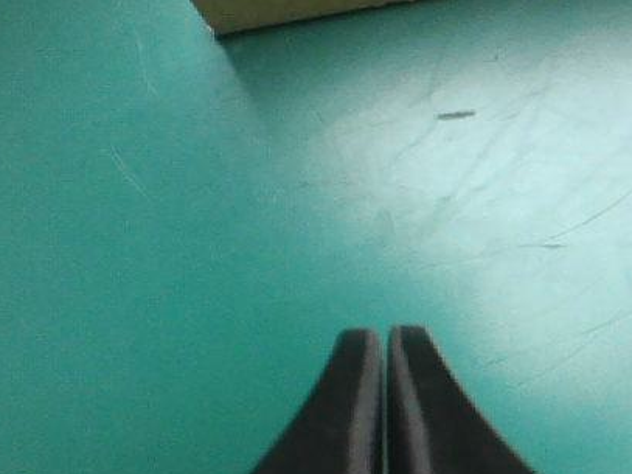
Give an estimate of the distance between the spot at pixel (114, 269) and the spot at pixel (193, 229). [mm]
The distance of the spot at pixel (114, 269) from the spot at pixel (193, 229) is about 23 mm.
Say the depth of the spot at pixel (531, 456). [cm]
The spot at pixel (531, 456) lies at roughly 18.8 cm from the camera.
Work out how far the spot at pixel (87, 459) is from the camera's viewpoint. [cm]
From the lens, the spot at pixel (87, 459) is about 20.2 cm away.
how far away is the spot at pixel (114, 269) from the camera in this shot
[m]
The camera sees the spot at pixel (114, 269) at a depth of 0.205 m.
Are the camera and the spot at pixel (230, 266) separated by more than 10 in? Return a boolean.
false
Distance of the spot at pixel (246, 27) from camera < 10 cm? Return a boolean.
false
